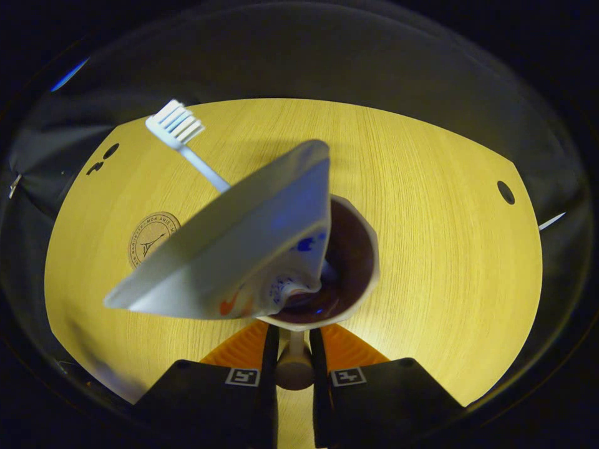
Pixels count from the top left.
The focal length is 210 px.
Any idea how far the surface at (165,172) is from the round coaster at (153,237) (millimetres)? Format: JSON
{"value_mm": 116}
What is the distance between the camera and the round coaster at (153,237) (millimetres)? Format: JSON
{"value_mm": 204}
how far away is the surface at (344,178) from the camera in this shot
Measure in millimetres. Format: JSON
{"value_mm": 229}
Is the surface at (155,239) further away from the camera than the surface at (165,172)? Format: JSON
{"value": false}
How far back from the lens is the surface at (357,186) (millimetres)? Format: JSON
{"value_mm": 225}
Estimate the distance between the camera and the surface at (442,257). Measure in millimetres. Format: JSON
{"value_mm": 190}
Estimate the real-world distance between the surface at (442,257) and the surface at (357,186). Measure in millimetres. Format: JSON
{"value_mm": 141}
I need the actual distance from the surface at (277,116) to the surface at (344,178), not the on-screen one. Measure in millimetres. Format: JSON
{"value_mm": 167}
